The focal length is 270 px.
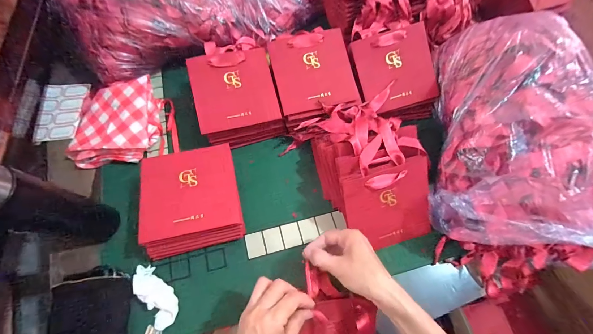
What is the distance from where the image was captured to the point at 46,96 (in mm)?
556

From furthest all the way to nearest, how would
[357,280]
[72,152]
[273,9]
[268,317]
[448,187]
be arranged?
[273,9] → [72,152] → [448,187] → [357,280] → [268,317]

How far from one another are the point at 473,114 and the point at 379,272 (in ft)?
0.932

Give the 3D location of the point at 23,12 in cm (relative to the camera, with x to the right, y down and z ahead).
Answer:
(-43.9, -24.8, 43.2)

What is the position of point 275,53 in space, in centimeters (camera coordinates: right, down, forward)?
(-3.7, -20.4, 48.6)

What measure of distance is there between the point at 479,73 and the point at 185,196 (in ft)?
1.635

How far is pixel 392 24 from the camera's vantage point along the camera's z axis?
0.517 metres

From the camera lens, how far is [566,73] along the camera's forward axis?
15.18 inches

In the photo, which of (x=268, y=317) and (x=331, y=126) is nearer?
(x=268, y=317)

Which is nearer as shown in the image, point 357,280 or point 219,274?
point 357,280

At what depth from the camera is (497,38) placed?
1.422ft

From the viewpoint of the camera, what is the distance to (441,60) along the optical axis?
51.8 centimetres

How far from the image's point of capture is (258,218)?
0.469 metres

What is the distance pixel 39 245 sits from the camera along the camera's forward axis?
38.0cm

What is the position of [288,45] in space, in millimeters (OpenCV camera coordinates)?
(-15, -218, 486)

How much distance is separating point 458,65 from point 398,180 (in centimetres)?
24.4

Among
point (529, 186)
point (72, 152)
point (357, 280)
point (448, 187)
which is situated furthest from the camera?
point (72, 152)

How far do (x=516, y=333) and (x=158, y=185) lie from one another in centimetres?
95.6

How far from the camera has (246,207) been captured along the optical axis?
474mm

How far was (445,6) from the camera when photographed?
577mm

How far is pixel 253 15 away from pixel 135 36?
24.1cm

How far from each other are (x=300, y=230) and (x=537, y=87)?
0.407m
